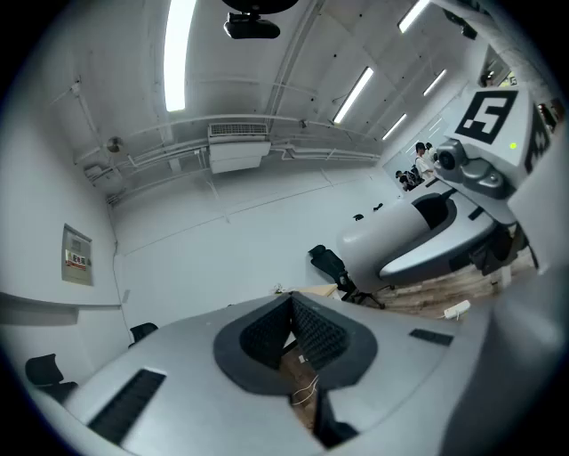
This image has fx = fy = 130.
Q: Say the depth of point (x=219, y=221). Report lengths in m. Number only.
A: 1.75
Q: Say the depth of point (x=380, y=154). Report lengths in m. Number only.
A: 4.20
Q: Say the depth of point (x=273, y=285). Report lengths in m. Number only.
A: 1.62
